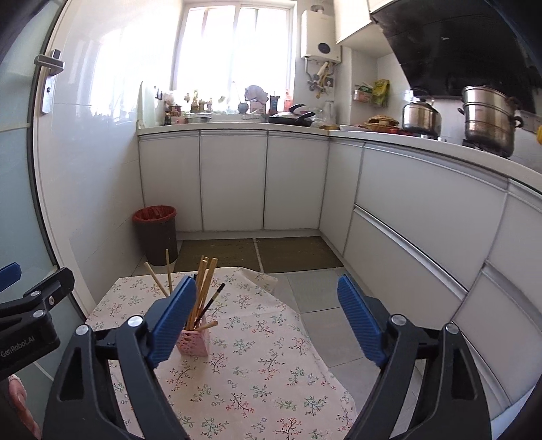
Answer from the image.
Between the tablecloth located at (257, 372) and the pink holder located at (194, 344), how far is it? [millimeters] Around 151 mm, point to point.
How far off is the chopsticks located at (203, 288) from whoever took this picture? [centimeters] Depth: 41.3 cm.
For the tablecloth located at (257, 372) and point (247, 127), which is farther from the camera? The farther one is point (247, 127).
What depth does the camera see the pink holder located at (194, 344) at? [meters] Approximately 0.371 m.
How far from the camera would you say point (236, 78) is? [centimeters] The camera is 151.7 cm from point (236, 78).
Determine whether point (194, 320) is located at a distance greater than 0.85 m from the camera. No.
